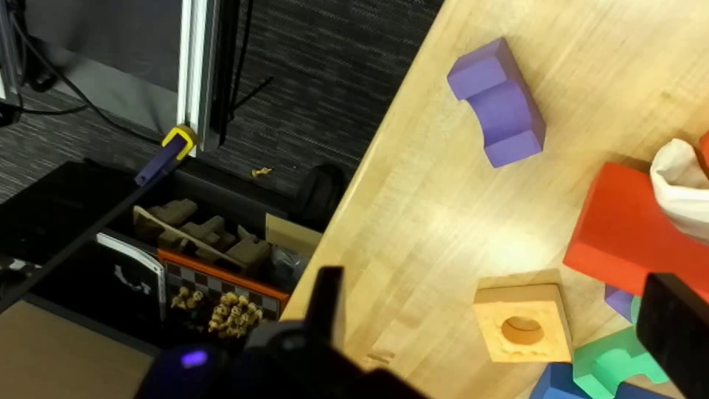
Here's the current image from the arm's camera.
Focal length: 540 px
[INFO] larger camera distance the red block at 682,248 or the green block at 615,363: the green block
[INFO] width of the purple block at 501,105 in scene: 40 millimetres
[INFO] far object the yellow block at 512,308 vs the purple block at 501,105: the yellow block
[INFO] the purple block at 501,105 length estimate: 81 millimetres
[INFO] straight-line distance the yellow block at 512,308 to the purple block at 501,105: 200 millimetres
